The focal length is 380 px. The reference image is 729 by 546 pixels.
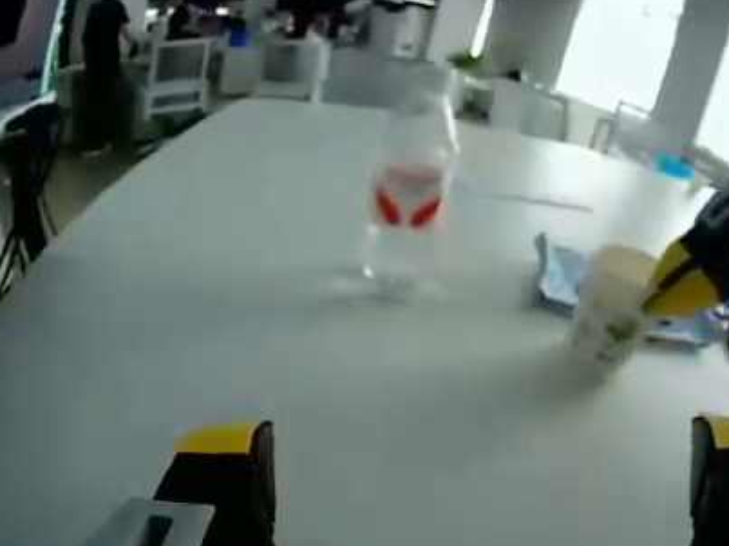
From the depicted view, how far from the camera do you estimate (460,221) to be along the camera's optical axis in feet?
1.462

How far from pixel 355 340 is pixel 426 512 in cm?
12.7

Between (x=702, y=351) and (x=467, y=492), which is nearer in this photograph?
(x=467, y=492)

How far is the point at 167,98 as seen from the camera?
88.80 inches

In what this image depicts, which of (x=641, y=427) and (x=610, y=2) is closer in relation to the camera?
(x=641, y=427)

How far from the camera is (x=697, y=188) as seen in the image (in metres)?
0.917

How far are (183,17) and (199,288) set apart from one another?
2.914 metres

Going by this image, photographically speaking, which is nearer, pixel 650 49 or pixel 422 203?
pixel 422 203

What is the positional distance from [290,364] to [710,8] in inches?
138.52

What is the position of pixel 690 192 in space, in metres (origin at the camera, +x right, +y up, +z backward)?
(1.061, 0.273, -0.918)

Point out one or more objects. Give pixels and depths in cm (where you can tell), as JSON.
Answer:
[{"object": "blue packet", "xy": [552, 277], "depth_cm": 32.4}, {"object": "pale paper cup", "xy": [612, 304], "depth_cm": 20.5}, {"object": "clear water bottle", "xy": [407, 196]}, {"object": "white table", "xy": [398, 413], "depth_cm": 21.3}]

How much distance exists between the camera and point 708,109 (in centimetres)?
175.0

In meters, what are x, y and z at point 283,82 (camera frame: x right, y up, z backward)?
(-0.591, 1.193, -2.237)

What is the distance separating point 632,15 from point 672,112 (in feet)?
4.362

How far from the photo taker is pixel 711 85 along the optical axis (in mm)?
1670

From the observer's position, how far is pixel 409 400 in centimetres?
22.1

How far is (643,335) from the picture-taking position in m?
0.207

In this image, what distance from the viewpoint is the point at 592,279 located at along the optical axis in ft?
0.708
